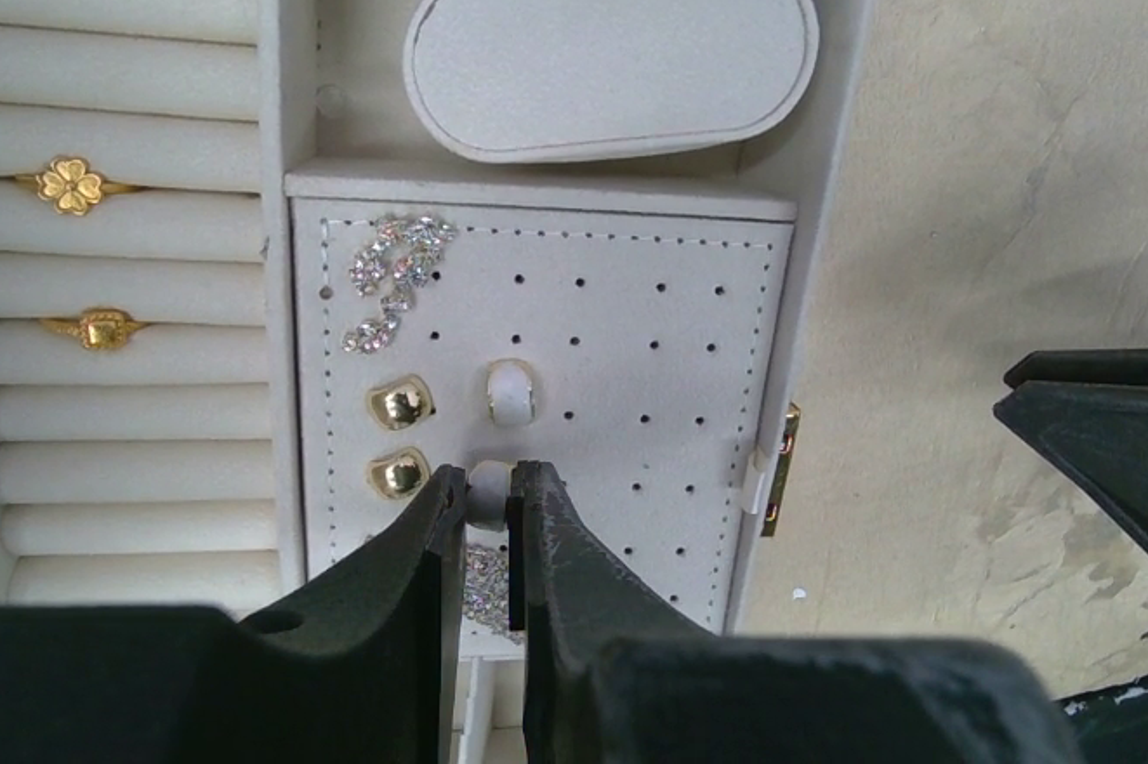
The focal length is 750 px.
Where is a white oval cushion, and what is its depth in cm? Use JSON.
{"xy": [603, 51], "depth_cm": 12.4}
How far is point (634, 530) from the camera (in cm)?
16.6
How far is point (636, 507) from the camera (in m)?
0.16
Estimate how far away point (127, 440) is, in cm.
15.5
